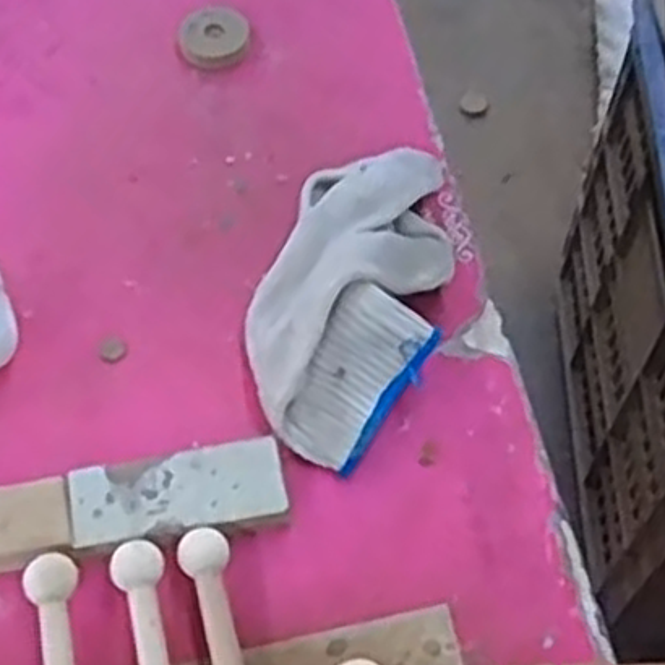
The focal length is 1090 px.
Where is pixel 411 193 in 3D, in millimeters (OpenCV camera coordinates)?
(34, -60, 472)

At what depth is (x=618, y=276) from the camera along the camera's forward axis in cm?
100.6

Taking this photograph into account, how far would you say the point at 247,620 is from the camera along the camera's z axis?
417mm

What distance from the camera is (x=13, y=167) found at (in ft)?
1.70

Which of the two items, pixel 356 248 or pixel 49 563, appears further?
pixel 356 248

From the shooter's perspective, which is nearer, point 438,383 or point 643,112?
point 438,383

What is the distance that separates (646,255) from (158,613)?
628 mm

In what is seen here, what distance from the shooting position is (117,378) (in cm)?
46.4

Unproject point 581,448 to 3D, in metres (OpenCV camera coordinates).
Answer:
(0.254, 0.118, 1.114)

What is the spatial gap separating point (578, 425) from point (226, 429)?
757 mm

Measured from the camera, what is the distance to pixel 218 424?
1.482ft

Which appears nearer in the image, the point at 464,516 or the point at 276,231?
the point at 464,516

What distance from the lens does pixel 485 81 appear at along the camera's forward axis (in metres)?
1.37

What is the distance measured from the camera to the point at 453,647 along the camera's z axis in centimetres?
40.8

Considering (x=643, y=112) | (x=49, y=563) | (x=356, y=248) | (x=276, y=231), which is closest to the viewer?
(x=49, y=563)

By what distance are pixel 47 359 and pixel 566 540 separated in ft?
0.74

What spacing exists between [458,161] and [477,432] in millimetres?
933

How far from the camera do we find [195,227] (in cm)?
50.0

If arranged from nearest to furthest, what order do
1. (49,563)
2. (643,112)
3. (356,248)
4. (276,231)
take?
(49,563) < (356,248) < (276,231) < (643,112)

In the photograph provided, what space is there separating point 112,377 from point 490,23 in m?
1.09

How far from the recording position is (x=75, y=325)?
0.48m

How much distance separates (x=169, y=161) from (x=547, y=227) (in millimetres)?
862

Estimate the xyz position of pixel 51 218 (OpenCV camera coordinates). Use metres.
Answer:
(-0.129, -0.053, 0.505)
